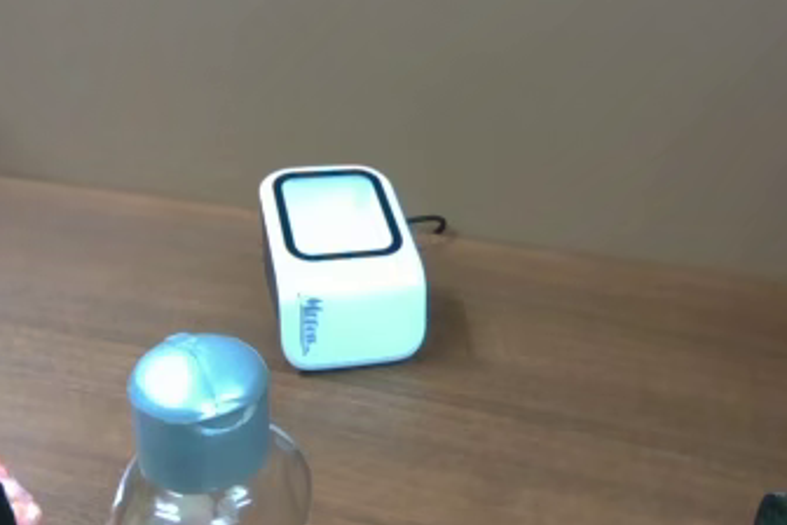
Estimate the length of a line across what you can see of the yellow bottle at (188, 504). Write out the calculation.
True size ≈ 4.7 cm
Opposite edges: (114, 502), (306, 508)
Size in the image = sqrt((306 - 114)^2 + (508 - 502)^2) = 192 px
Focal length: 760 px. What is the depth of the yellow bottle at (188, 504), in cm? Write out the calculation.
Distance = focal length * true size / size in the image = 760 * 4.7 / 192 = 18.6 cm
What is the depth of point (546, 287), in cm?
56.9
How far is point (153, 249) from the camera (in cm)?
60.1
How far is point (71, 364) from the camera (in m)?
0.46
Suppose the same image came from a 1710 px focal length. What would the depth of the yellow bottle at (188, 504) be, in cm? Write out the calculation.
Distance = focal length * true size / size in the image = 1710 * 4.7 / 192 = 41.9 cm
